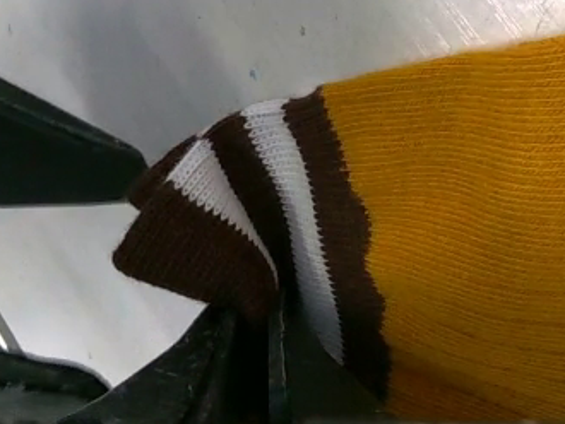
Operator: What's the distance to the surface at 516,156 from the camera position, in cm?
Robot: 9.2 cm
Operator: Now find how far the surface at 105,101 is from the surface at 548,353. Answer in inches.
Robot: 5.0 in
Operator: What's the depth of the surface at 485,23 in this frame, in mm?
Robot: 94 mm
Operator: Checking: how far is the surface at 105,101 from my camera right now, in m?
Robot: 0.177 m
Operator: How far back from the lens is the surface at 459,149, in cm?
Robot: 9.8 cm
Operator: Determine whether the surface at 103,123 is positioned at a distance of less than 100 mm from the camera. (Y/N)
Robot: N
